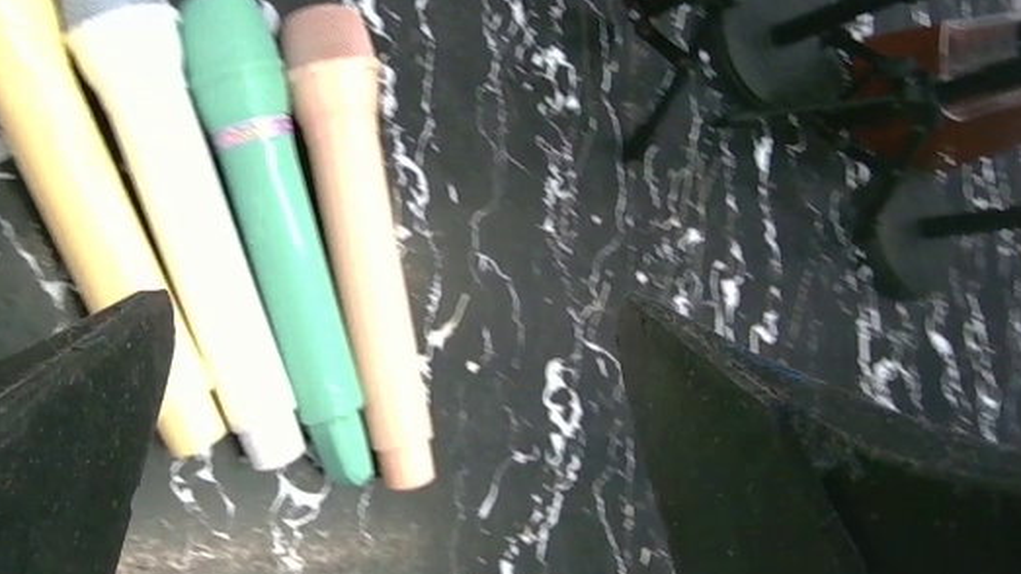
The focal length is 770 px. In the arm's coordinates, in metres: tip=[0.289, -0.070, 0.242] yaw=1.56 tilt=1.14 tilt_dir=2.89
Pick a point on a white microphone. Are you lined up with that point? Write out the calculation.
White microphone: at (120, 22)
Going straight down, the gripper lands at: (161, 346)
Offset right in the picture ≈ -0.035 m
Offset up in the picture ≈ 0.128 m
Picture right, in the arm's axes = (cos(yaw), sin(yaw)) = (cos(1.56), sin(1.56)) = (0.011, 1.000)
Picture up, in the arm's axes = (-sin(yaw), cos(yaw)) = (-1.000, 0.011)
Move = offset right × picture right + offset up × picture up = -0.035 × (0.011, 1.000) + 0.128 × (-1.000, 0.011) = (-0.128, -0.034) m
Goal = tip + move = (0.289, -0.070) + (-0.128, -0.034) = (0.161, -0.104) m
Distance to move = √((-0.128)² + (-0.034)²) = 0.132 m
Lined up (within 0.02 m)? 0.132 ≥ 0.02, so no
